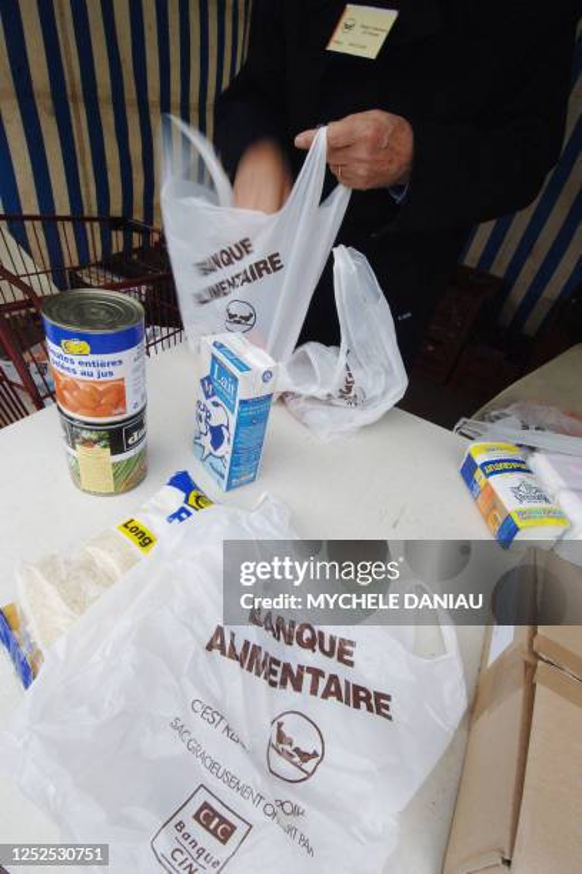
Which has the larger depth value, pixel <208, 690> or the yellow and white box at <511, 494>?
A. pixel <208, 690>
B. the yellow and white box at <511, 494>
B. the yellow and white box at <511, 494>

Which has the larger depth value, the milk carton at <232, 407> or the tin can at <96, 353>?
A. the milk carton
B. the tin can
A. the milk carton

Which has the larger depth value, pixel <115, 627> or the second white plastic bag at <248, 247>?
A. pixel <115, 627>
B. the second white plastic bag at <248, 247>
B. the second white plastic bag at <248, 247>

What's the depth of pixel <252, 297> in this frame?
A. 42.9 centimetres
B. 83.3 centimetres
B. 83.3 centimetres

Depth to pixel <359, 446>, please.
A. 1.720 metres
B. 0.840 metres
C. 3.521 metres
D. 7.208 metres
B. 0.840 metres

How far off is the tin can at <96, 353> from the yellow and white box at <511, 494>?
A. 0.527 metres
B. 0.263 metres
A. 0.527 metres

